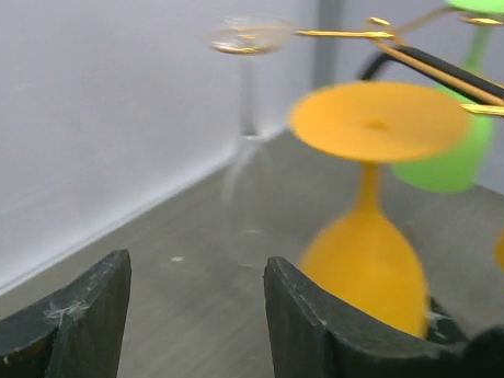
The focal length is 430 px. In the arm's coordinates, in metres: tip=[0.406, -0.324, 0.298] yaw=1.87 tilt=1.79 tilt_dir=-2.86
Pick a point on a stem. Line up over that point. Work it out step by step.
Stem: at (479, 43)
Spot straight below the gripper: below the picture
Gap right in the picture: about 0.244 m
Gap up in the picture: about 0.278 m
Picture right, in the arm's axes = (cos(yaw), sin(yaw)) = (cos(1.87), sin(1.87)) = (-0.295, 0.956)
Picture up, in the arm's axes = (-sin(yaw), cos(yaw)) = (-0.956, -0.295)
Move = gap right * picture right + gap up * picture up = 0.244 * (-0.295, 0.956) + 0.278 * (-0.956, -0.295) = (-0.338, 0.151) m
Target = tip + move = (0.406, -0.324) + (-0.338, 0.151) = (0.068, -0.173) m
Length of the move = sqrt((-0.338)^2 + 0.151^2) = 0.370 m
Lined up already (within 0.02 m)? 0.370 >= 0.02, so no
